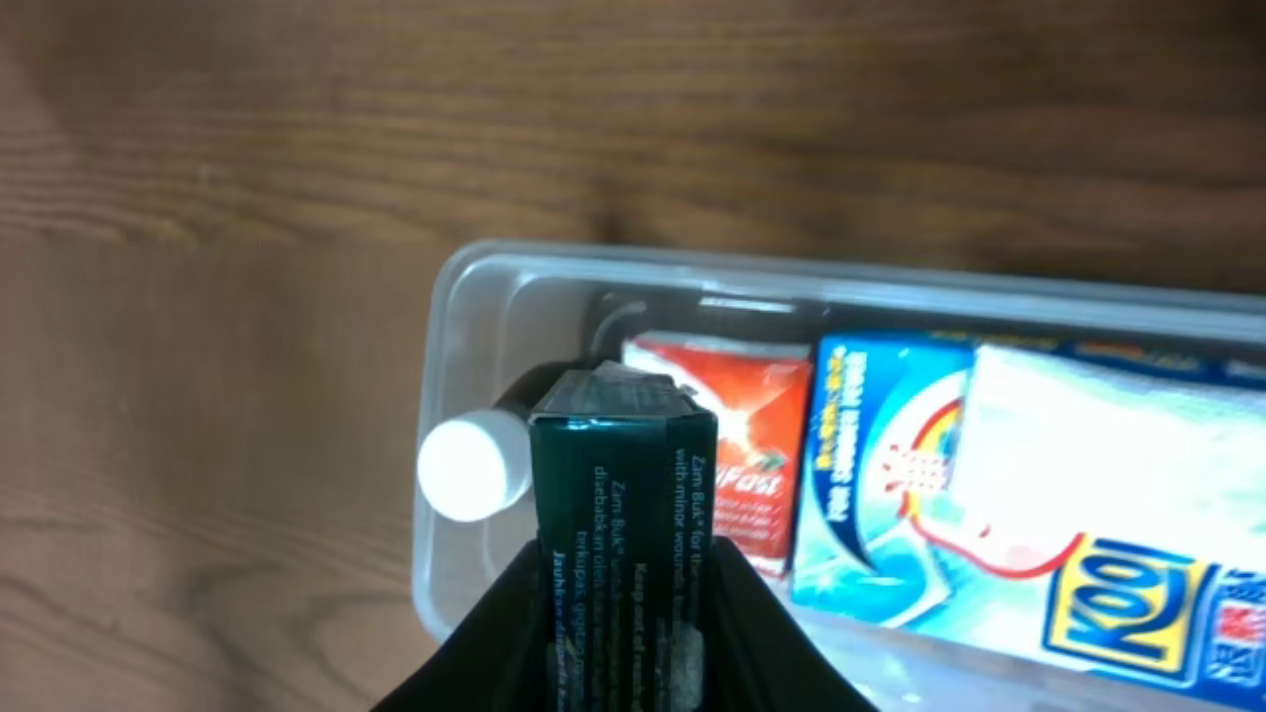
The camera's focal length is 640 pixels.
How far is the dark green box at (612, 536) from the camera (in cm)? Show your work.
Actual span ≈ 2.0 cm
Endpoints: (537, 536), (709, 536)
Span in pixels = 709 − 537 = 172 px
Distance = focal length × actual span ÷ span in pixels = 640 × 2.0 ÷ 172 = 7.4 cm
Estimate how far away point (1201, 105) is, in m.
0.218
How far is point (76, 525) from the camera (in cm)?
41.0
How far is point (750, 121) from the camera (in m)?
0.265
